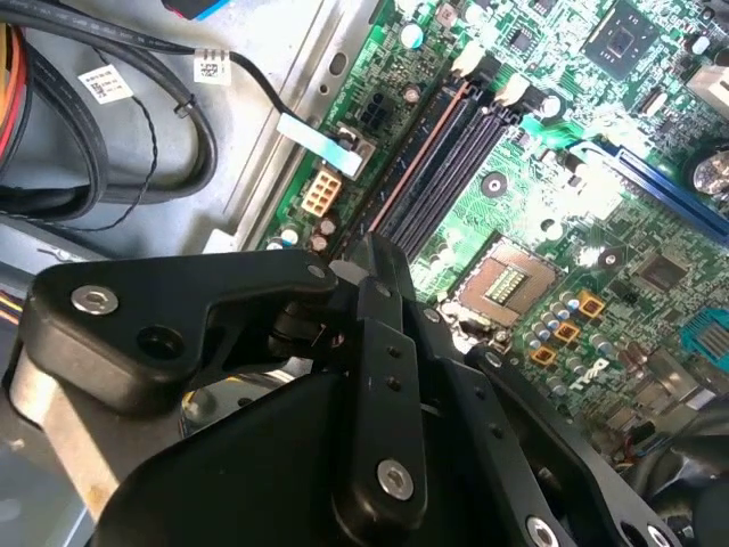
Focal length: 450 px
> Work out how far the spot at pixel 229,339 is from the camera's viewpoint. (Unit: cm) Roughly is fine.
Approximately 10 cm.
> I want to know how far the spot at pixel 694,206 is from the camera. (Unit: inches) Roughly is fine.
Somewhere near 8 in.
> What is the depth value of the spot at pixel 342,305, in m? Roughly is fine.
0.11 m.
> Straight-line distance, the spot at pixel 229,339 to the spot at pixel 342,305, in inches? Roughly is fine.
It's about 1 in.
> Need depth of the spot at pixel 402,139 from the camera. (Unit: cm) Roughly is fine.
19 cm from the camera.
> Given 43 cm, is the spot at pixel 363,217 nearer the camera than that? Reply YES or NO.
YES
